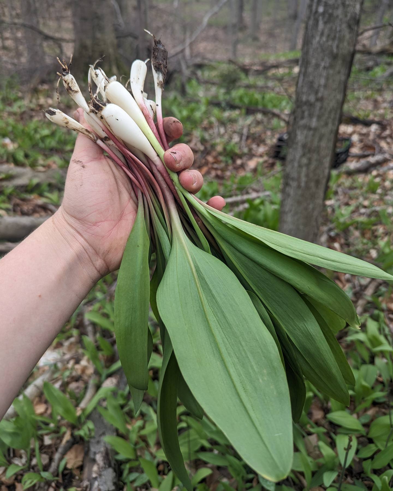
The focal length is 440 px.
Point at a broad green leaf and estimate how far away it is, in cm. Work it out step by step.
Location: (228, 356)
Edge pixels: (175, 232), (283, 478)
Size in pixels = √((283 - 175)² + (478 - 232)²) = 269 px
Real size ≈ 17.1 cm
Distance from the camera = focal length · real size / size in pixels = 440 · 17.1 / 269 = 28.0 cm
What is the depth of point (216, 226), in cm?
35.4
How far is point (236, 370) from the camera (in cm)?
27.5
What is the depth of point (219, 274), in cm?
31.7
